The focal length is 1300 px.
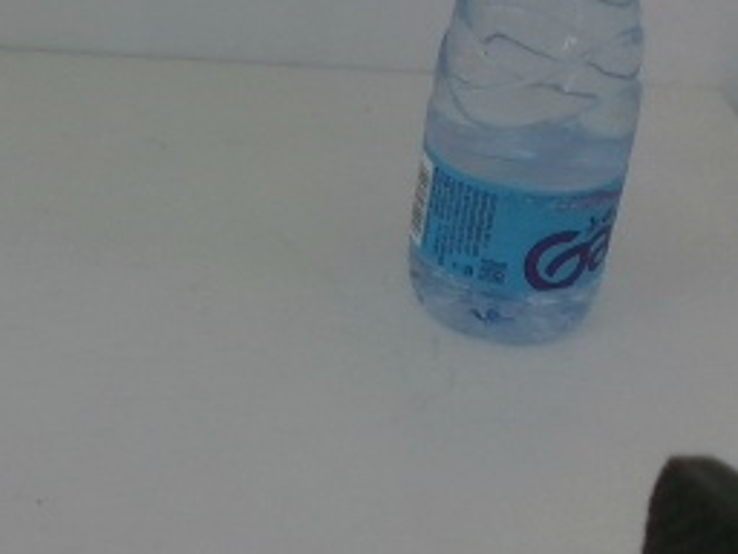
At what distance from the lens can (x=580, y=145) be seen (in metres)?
0.41

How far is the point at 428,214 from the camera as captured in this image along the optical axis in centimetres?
43.4

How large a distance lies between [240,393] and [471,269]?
0.276ft

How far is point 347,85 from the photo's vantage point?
0.62 metres

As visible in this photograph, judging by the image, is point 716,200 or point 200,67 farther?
point 200,67

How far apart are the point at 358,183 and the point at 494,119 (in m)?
0.14

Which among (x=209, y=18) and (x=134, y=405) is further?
(x=209, y=18)

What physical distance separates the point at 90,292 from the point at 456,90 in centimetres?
14.3

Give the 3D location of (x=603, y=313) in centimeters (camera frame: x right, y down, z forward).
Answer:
(8.1, 1.2, 47.5)

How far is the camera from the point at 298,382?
418 millimetres

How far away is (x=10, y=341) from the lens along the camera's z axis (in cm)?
41.6

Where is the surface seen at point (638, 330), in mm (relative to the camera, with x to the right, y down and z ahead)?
(91, 18, 468)

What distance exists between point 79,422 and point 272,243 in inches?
5.03

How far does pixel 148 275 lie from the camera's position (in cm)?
46.0

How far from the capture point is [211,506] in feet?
1.20

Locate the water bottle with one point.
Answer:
(528, 93)

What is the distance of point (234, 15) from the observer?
622 mm

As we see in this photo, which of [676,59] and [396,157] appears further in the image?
[676,59]
